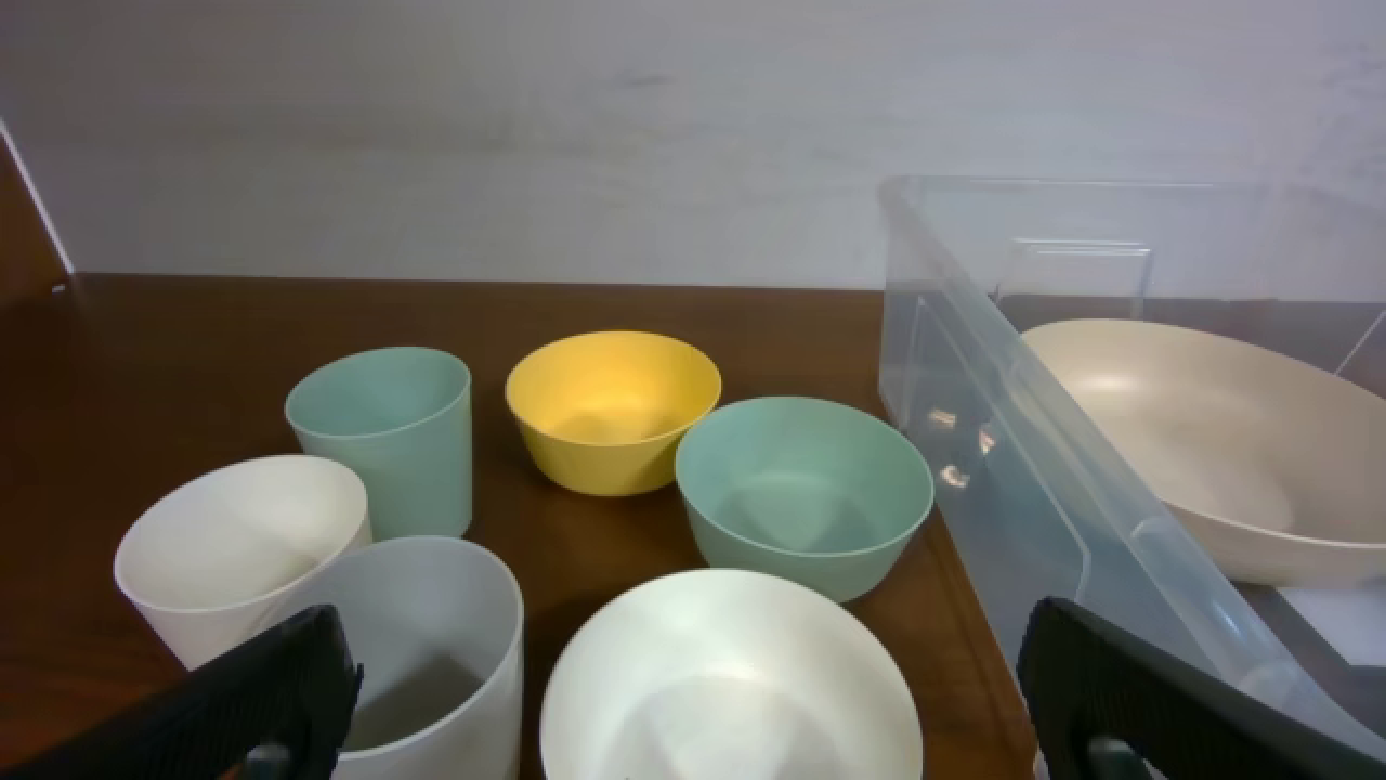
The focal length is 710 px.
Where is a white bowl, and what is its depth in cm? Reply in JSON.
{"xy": [724, 681], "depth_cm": 27.5}
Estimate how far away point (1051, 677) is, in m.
0.089
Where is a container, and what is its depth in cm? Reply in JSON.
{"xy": [1239, 261], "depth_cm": 45.1}
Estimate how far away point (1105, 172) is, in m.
0.569
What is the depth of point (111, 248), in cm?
62.1
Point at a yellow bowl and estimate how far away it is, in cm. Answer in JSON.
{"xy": [613, 388], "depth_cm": 44.7}
